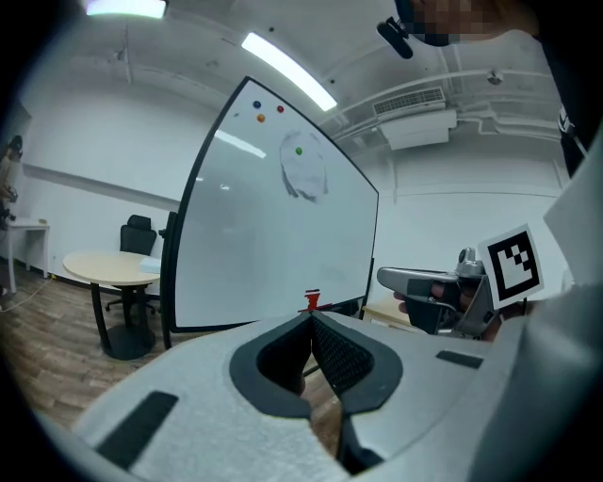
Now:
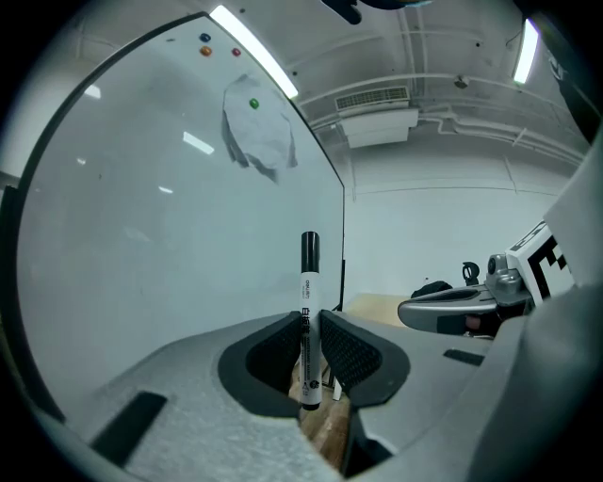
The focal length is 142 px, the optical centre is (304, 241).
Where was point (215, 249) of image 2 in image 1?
[280, 243]
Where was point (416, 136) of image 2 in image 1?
[457, 137]
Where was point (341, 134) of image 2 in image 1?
[382, 136]
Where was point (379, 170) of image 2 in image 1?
[420, 173]
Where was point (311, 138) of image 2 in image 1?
[345, 160]
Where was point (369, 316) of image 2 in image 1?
[389, 311]
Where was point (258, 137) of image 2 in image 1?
[303, 176]
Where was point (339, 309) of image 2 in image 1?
[364, 300]
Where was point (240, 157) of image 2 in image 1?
[293, 191]
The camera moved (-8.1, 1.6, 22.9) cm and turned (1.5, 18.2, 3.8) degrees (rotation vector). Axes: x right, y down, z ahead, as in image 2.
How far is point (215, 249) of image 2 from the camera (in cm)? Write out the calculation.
In image 1: (280, 243)
Lens distortion: too large to triangulate
Depth ≈ 23.8 cm
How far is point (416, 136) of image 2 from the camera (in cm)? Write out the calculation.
In image 1: (457, 137)
Lens distortion: too large to triangulate
Depth ≈ 166.1 cm
